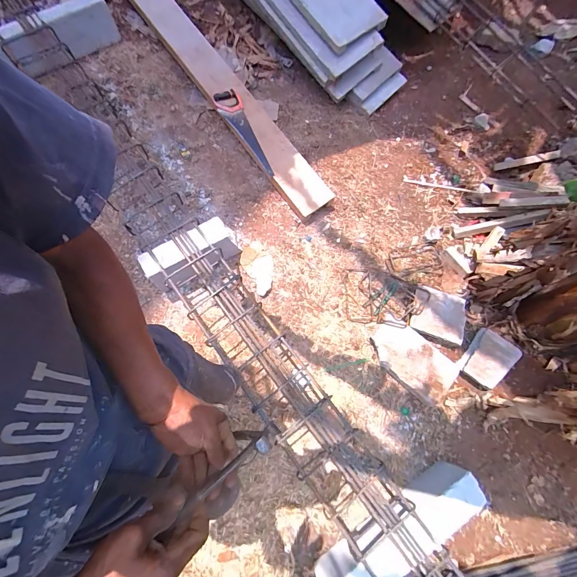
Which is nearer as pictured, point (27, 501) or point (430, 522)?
point (27, 501)

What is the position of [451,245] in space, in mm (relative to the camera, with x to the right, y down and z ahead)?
(730, -191, 1382)

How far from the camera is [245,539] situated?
104.7 cm

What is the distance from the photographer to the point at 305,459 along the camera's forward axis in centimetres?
113.2

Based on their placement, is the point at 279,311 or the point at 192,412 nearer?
the point at 192,412

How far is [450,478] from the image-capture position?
1.00 meters

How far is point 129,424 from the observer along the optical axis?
37.6cm

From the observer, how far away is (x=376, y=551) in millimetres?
895

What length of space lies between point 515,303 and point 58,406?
1372 mm

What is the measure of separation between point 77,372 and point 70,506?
0.12 metres

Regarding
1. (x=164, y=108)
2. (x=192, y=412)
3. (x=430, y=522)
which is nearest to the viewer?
(x=192, y=412)

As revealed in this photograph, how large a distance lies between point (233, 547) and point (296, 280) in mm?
986

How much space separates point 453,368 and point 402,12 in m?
1.52

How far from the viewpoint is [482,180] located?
1439mm

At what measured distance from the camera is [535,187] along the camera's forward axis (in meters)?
1.38

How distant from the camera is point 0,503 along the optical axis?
20.6cm

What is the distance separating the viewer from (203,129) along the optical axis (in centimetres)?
150.4

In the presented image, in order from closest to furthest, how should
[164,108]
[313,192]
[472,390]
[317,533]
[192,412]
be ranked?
[192,412] → [317,533] → [472,390] → [313,192] → [164,108]

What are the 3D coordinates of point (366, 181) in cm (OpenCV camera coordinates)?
(37.8, -52.1, 150.1)

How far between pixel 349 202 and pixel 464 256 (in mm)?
562

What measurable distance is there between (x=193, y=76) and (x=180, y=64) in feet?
0.33

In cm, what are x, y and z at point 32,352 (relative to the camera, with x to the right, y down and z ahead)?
(-17.4, 4.4, 20.9)
